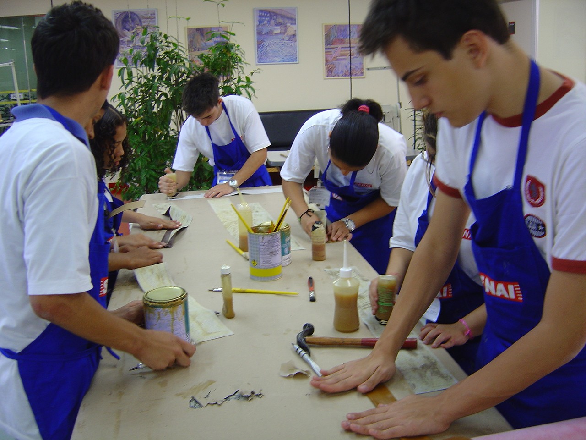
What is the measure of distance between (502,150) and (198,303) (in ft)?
3.37

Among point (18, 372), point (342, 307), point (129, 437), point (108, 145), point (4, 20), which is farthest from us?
point (4, 20)

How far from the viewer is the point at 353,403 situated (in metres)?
1.07

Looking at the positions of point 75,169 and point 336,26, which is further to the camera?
point 336,26

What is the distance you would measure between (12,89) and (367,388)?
6.31 m

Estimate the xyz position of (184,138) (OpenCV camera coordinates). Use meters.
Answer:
(-0.79, -0.60, 3.54)

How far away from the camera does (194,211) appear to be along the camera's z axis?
279 cm

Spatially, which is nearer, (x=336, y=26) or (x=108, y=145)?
(x=108, y=145)

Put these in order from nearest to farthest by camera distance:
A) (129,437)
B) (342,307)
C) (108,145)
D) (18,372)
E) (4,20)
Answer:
(129,437) < (18,372) < (342,307) < (108,145) < (4,20)

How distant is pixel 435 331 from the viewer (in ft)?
4.42

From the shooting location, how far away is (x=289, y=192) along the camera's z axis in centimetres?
266

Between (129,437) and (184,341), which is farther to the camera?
(184,341)

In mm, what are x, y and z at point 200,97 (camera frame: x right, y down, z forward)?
(-600, -796, 3148)

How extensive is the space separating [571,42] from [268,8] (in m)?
3.67

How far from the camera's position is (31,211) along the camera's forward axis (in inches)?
38.7

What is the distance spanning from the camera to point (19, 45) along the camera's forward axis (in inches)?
239

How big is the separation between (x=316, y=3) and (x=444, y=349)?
20.2 feet

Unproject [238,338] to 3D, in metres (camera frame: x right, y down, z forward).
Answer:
(-0.15, 0.33, 1.36)

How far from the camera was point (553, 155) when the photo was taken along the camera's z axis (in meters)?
0.90

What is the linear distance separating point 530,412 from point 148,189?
4.20 m

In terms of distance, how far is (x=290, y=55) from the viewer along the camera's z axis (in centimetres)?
667

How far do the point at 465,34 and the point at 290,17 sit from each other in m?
6.13

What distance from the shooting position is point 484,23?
0.91 meters
